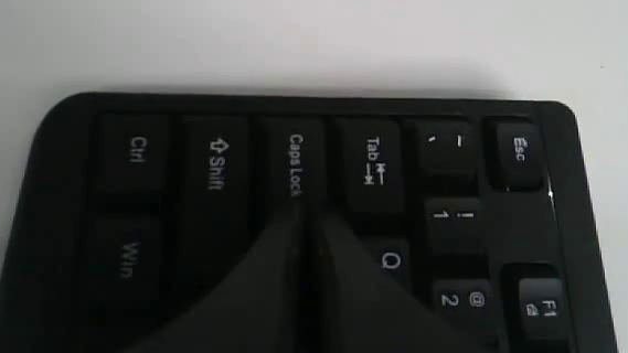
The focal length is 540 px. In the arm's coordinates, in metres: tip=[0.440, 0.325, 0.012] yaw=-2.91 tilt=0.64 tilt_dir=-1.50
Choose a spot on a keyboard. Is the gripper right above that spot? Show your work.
Keyboard: at (212, 164)
Going straight down, the gripper lands at: (292, 271)
Error right in the image ≈ -0.021 m
Error up in the image ≈ 0.024 m
Image right, in the arm's axes = (cos(yaw), sin(yaw)) = (cos(-2.91), sin(-2.91)) = (-0.973, -0.230)
Image up, in the arm's axes = (-sin(yaw), cos(yaw)) = (0.230, -0.973)
Move = error right × image right + error up × image up = -0.021 × (-0.973, -0.230) + 0.024 × (0.230, -0.973) = (0.026, -0.019) m
New position = tip + move = (0.440, 0.325) + (0.026, -0.019) = (0.466, 0.306) m
Length of the move = √(0.026² + (-0.019)²) = 0.032 m
Lined up (within 0.02 m)? 0.032 ≥ 0.02, so no
